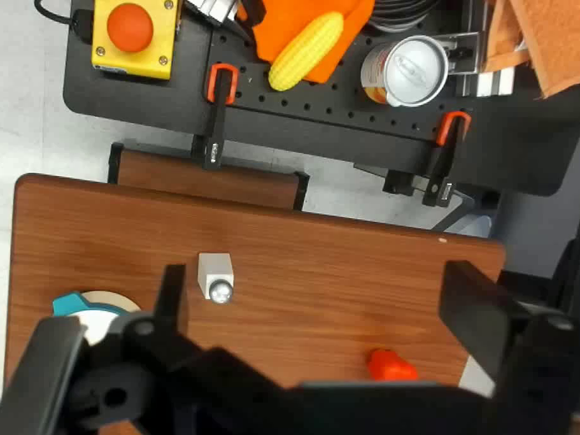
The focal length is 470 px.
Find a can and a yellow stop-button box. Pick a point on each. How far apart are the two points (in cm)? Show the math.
Can: pixel (408, 69), depth ≈ 44.5 cm
Yellow stop-button box: pixel (137, 55), depth ≈ 42.1 cm
Gap in the image plane ≈ 25.3 cm
Depth gap = 44.5 - 42.1 = 2.4 cm
Distance = √(gap in the image plane² + depth gap²) = √(25.3² + 2.4²) = 25.4 cm
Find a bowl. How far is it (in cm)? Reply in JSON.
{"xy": [96, 309], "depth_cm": 49.3}
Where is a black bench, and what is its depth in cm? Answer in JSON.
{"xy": [321, 123], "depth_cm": 51.8}
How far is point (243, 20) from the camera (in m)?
0.453
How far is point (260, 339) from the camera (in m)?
0.587
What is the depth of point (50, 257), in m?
0.522
